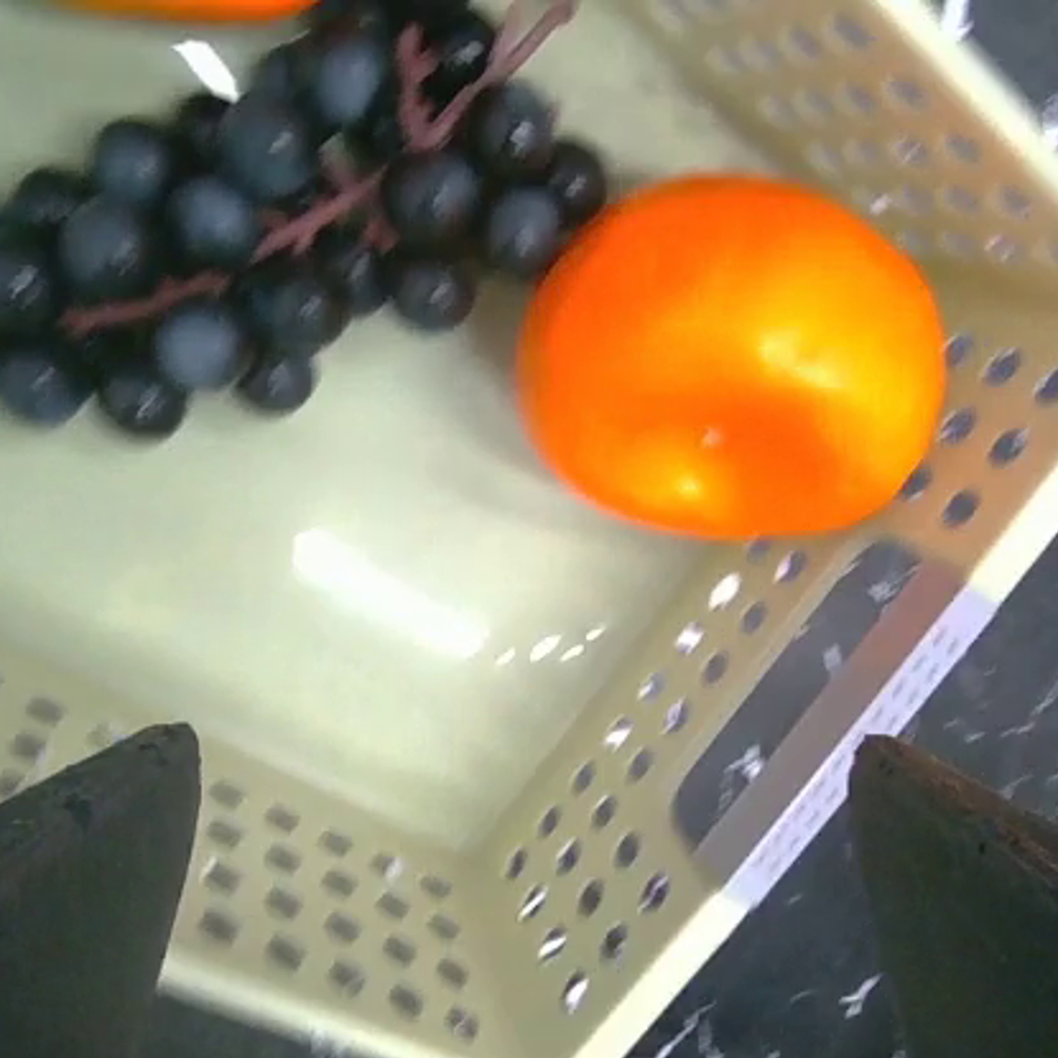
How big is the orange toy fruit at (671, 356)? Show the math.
True size ≈ 7.9 cm
Opposite edges: (518, 356), (942, 356)
Apparent size = 942 − 518 = 424 px
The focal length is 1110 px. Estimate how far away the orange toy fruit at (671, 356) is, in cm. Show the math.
Depth = focal length × true size ÷ apparent size = 1110 × 7.9 ÷ 424 = 20.7 cm
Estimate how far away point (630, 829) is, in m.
0.257
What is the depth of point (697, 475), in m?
0.226
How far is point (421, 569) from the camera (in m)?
0.267
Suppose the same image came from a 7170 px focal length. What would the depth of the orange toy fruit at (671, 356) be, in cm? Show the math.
Depth = focal length × true size ÷ apparent size = 7170 × 7.9 ÷ 424 = 133.6 cm
